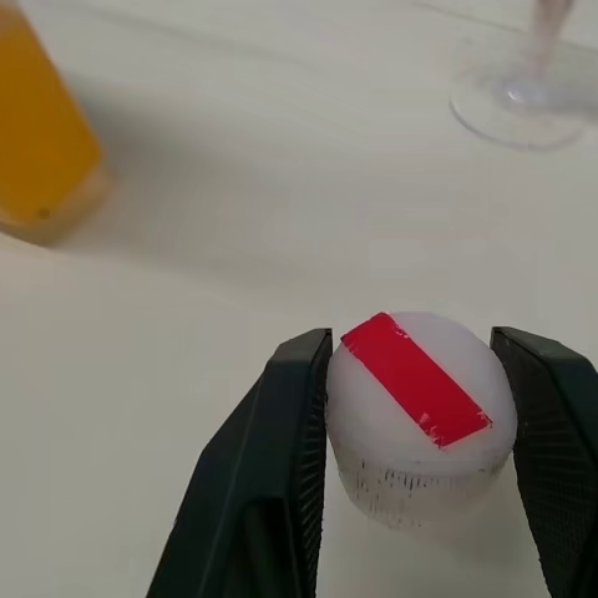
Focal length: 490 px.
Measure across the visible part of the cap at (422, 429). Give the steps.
Physical span ≈ 3.7 cm
Endpoints: (422, 313), (422, 526)
Span in the image = 526 − 313 = 213 px
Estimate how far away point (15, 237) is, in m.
0.194
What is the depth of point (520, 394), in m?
0.084
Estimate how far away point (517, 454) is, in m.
0.087
